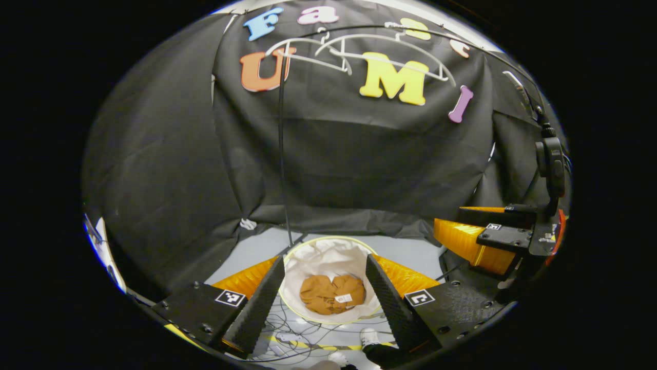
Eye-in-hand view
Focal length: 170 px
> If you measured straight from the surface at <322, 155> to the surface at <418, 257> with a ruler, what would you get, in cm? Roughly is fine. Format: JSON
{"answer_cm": 103}
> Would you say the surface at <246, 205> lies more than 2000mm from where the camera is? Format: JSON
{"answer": false}
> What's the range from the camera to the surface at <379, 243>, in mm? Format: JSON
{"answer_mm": 1083}
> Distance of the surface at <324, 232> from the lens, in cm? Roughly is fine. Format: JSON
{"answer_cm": 111}
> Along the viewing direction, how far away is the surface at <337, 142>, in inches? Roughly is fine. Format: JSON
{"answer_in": 30}
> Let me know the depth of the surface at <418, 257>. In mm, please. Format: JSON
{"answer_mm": 961}
